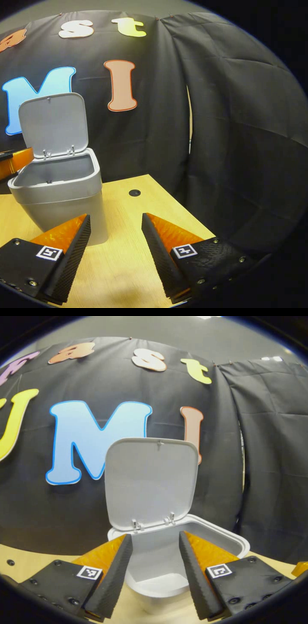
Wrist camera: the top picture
If you stretched a string from the point at (57,177) straight to the point at (170,97), how long would it be? No need to be exact.
about 26 in
Depth to the desk @ (139,205), please. No need to be exact.
about 20 in
How far apart are the point at (125,135) and the desk @ (139,205) in real space, point to point? No need to be exact.
about 15 in
How far is the point at (132,158) from the point at (116,250)? No need to be exact.
about 20 in
Report the depth value at the point at (125,135). No need to be exact.
about 26 in
Say the depth of the point at (200,210). No need to be exact.
about 30 in
The point at (170,97) is it farther from camera than the point at (57,177)?
yes
